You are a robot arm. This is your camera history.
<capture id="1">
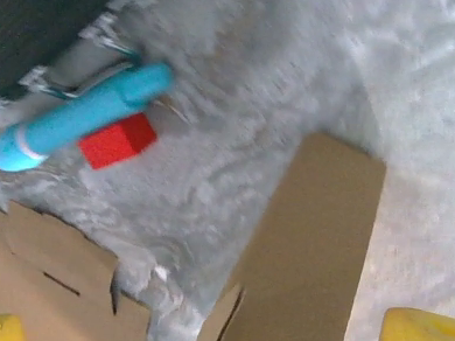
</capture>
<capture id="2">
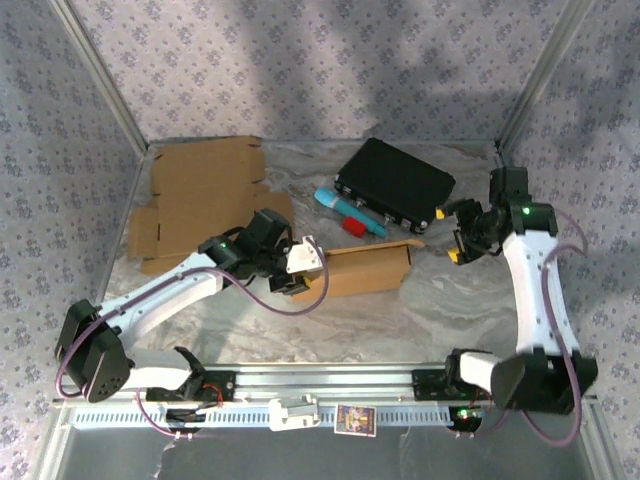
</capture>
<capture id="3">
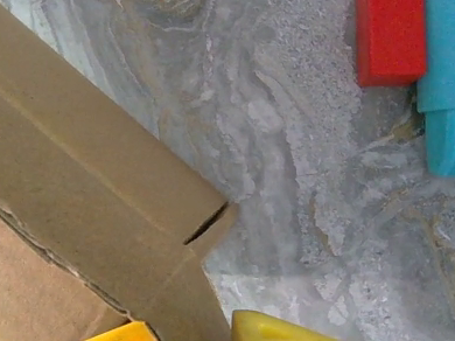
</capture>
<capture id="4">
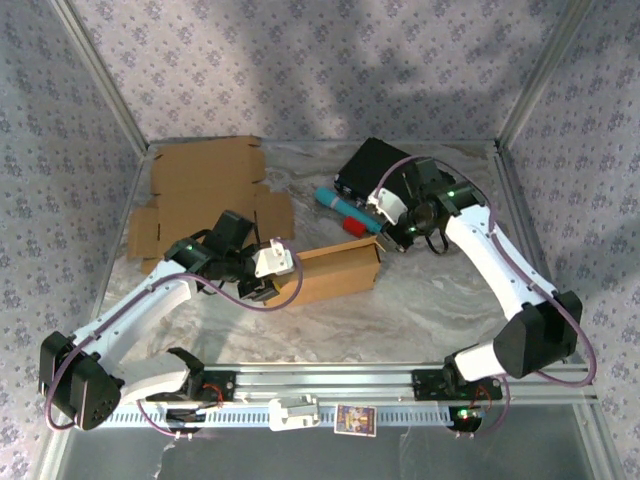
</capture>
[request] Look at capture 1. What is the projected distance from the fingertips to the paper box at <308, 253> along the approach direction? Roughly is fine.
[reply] 10cm.
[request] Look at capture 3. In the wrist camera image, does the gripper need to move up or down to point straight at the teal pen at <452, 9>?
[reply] Up.
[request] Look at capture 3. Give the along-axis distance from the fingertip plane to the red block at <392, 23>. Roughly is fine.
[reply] 18cm.
